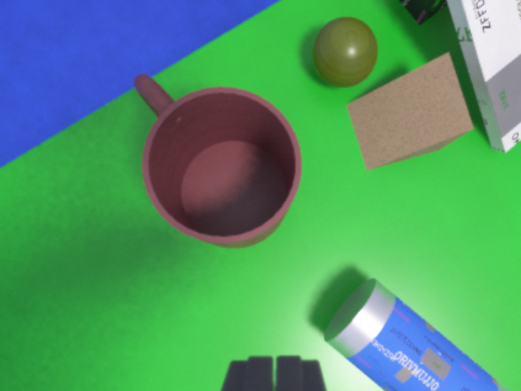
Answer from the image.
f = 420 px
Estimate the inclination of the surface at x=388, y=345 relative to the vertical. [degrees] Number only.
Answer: 83
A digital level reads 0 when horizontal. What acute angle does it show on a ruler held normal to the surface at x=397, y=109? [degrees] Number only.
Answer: 48
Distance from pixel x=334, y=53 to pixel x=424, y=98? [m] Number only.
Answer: 0.062
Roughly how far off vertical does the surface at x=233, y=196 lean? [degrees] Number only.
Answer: 90
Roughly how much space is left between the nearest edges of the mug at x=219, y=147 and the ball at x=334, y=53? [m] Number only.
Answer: 0.055
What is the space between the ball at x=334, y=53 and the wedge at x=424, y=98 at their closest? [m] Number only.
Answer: 0.009
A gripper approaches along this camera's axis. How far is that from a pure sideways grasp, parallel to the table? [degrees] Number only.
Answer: 81
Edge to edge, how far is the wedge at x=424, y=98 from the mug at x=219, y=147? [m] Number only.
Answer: 0.054
